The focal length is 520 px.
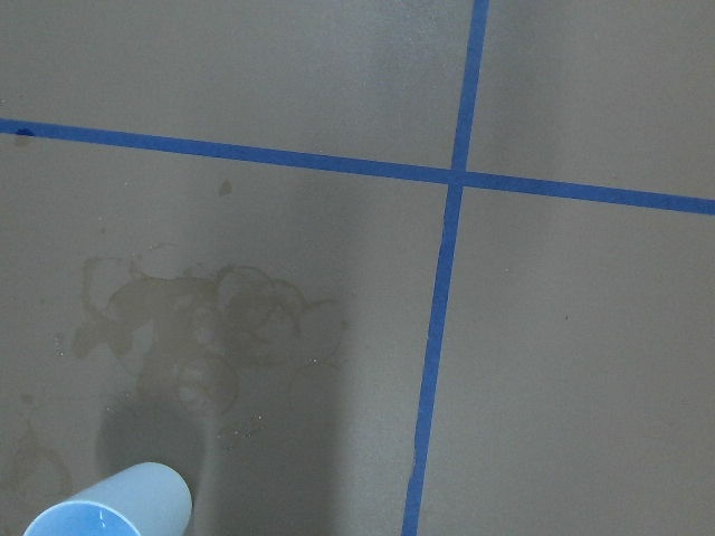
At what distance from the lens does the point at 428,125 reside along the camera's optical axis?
0.345m

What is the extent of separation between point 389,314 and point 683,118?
0.230 m

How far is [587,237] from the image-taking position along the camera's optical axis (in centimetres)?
33.9

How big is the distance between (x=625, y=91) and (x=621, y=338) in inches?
6.40

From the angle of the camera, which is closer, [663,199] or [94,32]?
[663,199]

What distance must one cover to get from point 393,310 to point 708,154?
0.750ft

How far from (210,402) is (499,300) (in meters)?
0.209

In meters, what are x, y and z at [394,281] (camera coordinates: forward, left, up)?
(0.347, -0.025, -0.011)

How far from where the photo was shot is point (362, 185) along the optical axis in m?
0.348

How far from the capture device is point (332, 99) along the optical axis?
0.349 meters

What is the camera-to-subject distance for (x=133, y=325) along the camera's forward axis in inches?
14.13

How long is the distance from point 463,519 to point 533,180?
9.12 inches

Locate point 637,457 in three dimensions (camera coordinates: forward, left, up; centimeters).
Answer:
(33.8, -18.4, -12.6)

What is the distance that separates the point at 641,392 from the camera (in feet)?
1.107

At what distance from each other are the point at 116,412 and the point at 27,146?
7.80 inches

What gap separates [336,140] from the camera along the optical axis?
0.349 meters

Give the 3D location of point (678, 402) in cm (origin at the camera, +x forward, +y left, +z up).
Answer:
(33.6, -21.0, -8.9)

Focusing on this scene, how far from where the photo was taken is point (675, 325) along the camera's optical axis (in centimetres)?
33.6

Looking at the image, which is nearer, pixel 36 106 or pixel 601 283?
pixel 601 283

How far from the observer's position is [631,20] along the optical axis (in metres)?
0.335
